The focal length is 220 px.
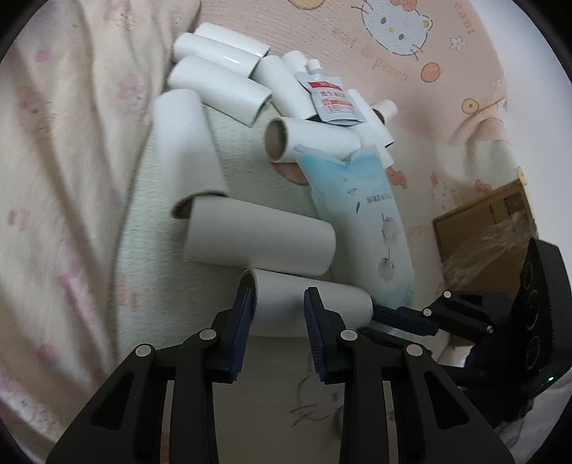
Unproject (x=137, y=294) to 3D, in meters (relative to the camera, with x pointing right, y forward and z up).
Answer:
(-0.095, 0.118, -0.038)

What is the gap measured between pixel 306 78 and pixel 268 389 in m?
0.31

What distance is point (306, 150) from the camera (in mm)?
179

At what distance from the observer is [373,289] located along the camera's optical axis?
0.536 ft

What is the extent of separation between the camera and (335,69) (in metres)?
0.28

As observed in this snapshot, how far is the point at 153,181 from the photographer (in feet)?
0.46

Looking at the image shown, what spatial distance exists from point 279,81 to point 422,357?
25.6 centimetres

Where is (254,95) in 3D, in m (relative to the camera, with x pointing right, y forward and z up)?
(-0.025, 0.164, 0.126)

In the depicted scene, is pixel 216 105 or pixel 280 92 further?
pixel 280 92

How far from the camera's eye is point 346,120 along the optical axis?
0.670 feet

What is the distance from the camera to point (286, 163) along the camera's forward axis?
20.5 centimetres

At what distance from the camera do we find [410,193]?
1.031 feet

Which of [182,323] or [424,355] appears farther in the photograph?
[182,323]

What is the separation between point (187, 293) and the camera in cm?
13.5

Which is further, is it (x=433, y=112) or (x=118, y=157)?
(x=433, y=112)

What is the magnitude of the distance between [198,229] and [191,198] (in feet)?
0.09

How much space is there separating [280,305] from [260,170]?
122 mm
